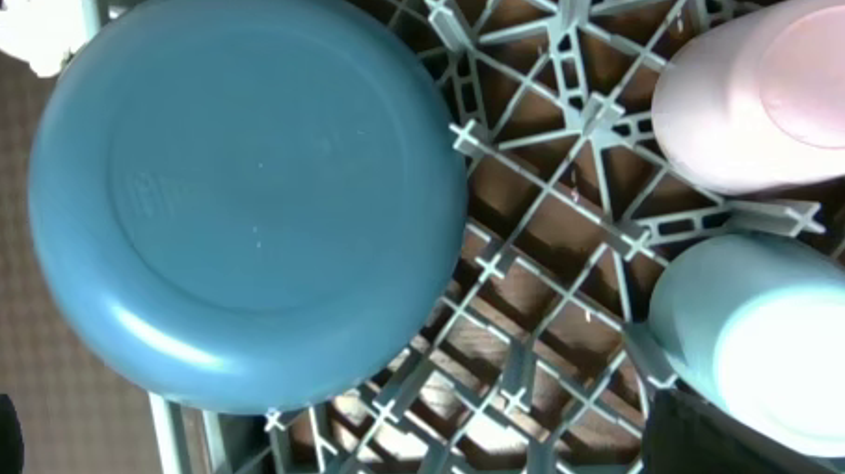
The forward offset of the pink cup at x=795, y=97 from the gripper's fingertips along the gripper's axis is 4.6 in.
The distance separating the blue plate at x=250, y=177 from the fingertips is 6.3 in.
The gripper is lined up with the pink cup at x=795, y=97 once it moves 5.6 in right and 1.1 in up.
